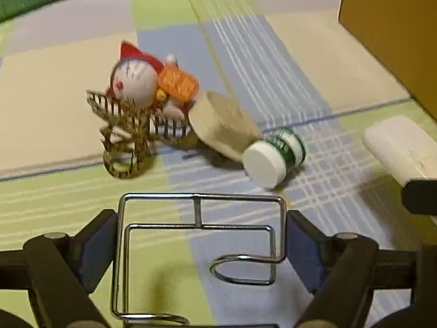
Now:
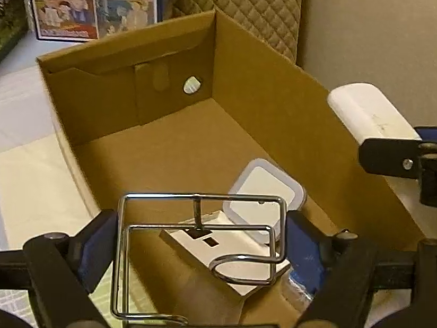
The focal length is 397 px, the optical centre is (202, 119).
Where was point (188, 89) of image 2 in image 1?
out of view
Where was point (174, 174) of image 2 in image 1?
out of view
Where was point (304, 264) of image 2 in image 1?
on the gripper
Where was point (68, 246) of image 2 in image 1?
on the gripper
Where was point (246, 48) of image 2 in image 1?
out of view
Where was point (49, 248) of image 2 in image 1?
on the gripper
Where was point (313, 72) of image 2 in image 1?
out of view
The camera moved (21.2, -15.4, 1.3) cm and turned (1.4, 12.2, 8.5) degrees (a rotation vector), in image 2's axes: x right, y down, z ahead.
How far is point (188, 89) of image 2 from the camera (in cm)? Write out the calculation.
Match in image 1: out of view, so can't triangulate
Depth by eye ≈ 49.7 cm
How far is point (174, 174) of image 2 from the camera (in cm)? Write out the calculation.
Match in image 1: out of view, so can't triangulate
Depth by eye ≈ 42.7 cm
